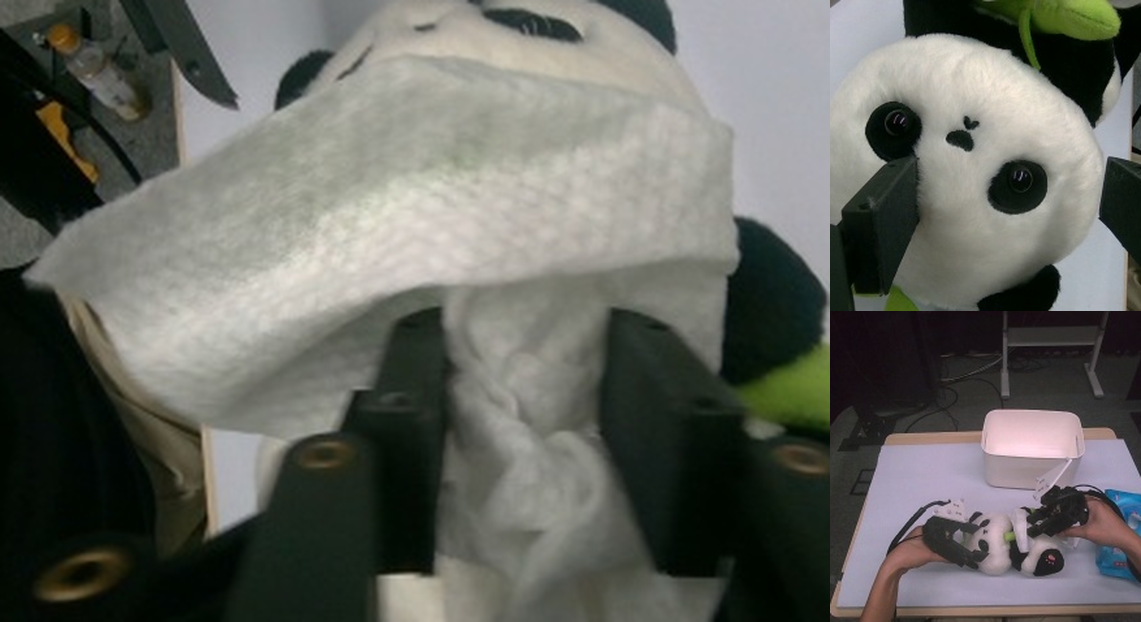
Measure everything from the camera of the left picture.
distance from camera to the spot at (335, 292)?
A. 10 centimeters
B. 47 centimeters
C. 4 centimeters
D. 21 centimeters
A
Is the white wipe @ (435, 200) in excess of 4 centimeters from the lens?
A. No
B. Yes
B
So how far away from us is the spot at (756, 470) in this picture?
A. 11 centimeters
B. 4 centimeters
C. 6 centimeters
C
So how far away from us is the spot at (129, 430) in this picture?
A. 127 centimeters
B. 37 centimeters
C. 20 centimeters
D. 68 centimeters
B
Find the difference in distance from the camera, the spot at (6, 205) versus the spot at (363, 427).
A. 111 centimeters
B. 45 centimeters
C. 71 centimeters
A
How far back from the lens is the spot at (640, 45)?
A. 16 centimeters
B. 7 centimeters
A
From this vantage point, how far off is the spot at (762, 470)?
A. 6 centimeters
B. 13 centimeters
A
